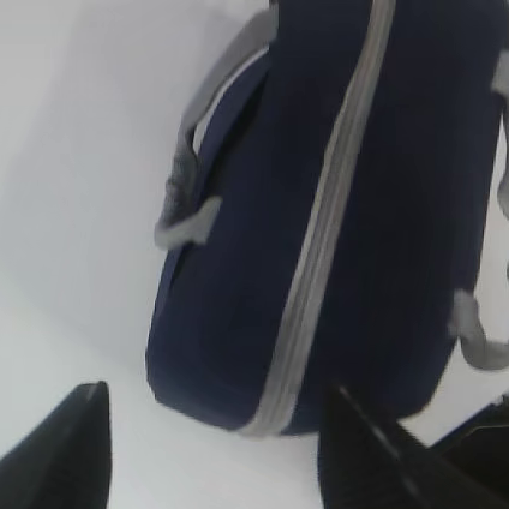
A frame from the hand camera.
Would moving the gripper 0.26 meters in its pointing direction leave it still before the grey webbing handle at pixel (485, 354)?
nope
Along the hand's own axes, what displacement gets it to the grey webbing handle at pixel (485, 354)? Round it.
In the end effector's own frame, reaching the grey webbing handle at pixel (485, 354) takes a move of 0.13 meters right, 0.07 meters down and 0.16 meters forward.
